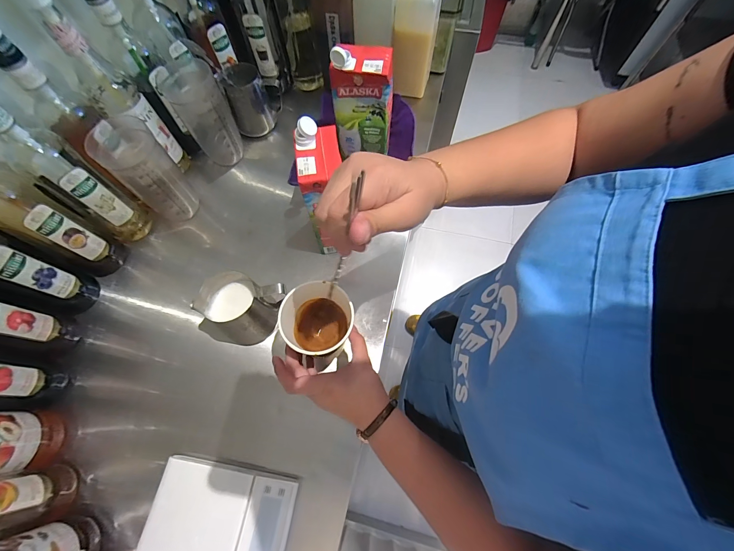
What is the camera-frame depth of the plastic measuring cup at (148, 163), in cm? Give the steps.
Edges: (97, 124), (197, 210)
Actual span across the line of sight ≈ 23.3 cm
Span in pixels = √((197 - 97)² + (210 - 124)²) = 132 px
Focal length ≈ 310 px
Distance = focal length · actual span / span in pixels = 310 · 23.3 / 132 = 54.7 cm
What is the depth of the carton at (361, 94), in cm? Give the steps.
Edges: (343, 43), (345, 158)
Actual span across the line of sight ≈ 20.0 cm
Span in pixels = √((345 - 343)² + (158 - 43)²) = 115 px
Distance = focal length · actual span / span in pixels = 310 · 20.0 / 115 = 53.9 cm
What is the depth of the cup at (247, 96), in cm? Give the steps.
Edges: (235, 63), (265, 136)
Actual span across the line of sight ≈ 16.7 cm
Span in pixels = √((265 - 235)² + (136 - 63)²) = 79 px
Distance = focal length · actual span / span in pixels = 310 · 16.7 / 79 = 65.5 cm
